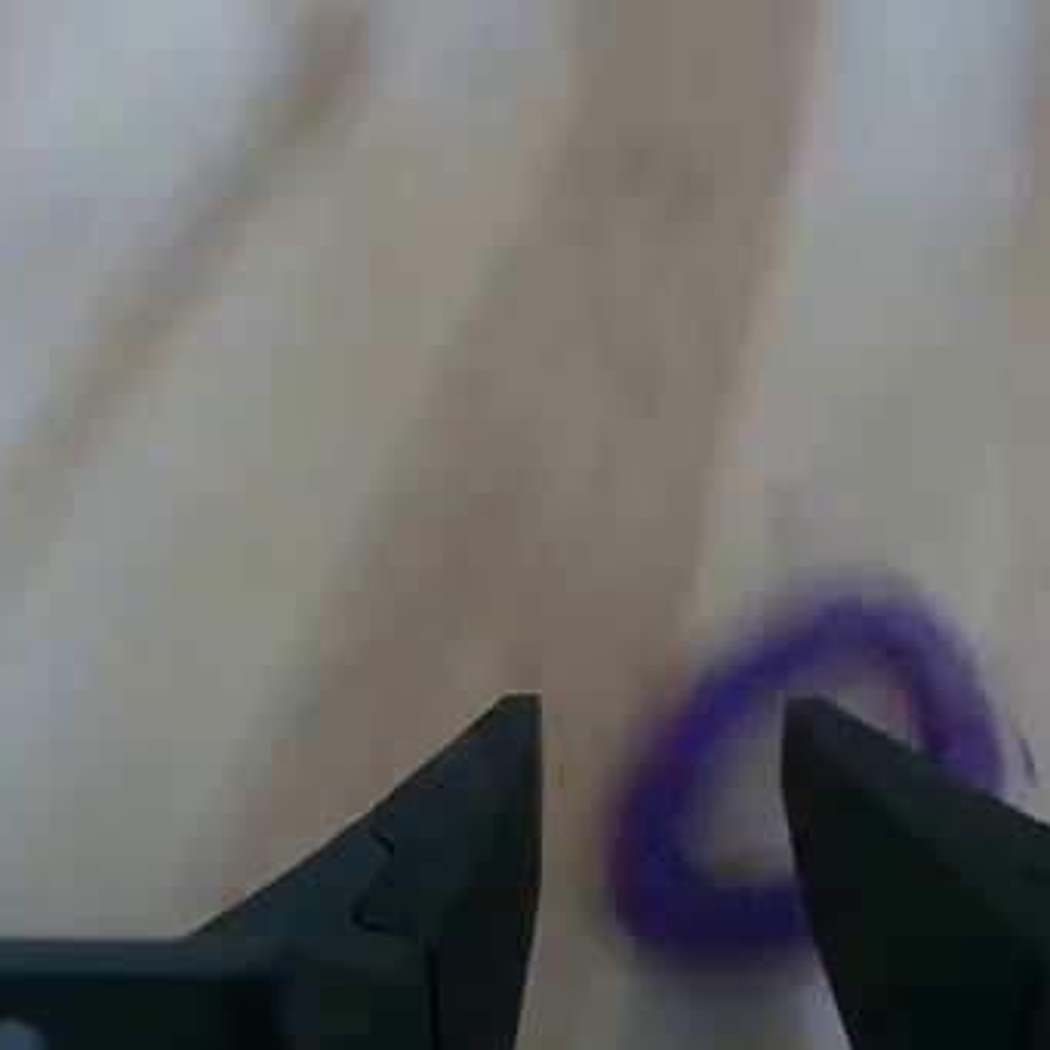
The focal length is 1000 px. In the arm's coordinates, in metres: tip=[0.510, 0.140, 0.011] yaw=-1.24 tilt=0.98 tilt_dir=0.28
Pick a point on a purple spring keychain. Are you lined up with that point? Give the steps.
Purple spring keychain: pixel (700, 919)
Spot straight below the gripper: (644, 802)
Gap right in the picture ≈ 0.006 m
Gap up in the picture ≈ -0.015 m
Picture right, in the arm's axes = (cos(yaw), sin(yaw)) = (cos(-1.24), sin(-1.24)) = (0.325, -0.946)
Picture up, in the arm's axes = (-sin(yaw), cos(yaw)) = (0.946, 0.325)
Move = gap right · picture right + gap up · picture up = 0.006 · (0.325, -0.946) + (-0.015) · (0.946, 0.325) = (-0.012, -0.011) m
Goal = tip + move = (0.510, 0.140) + (-0.012, -0.011) = (0.498, 0.129) m
Length of the move = √((-0.012)² + (-0.011)²) = 0.016 m
Lined up (within 0.02 m)? 0.016 < 0.02, so yes
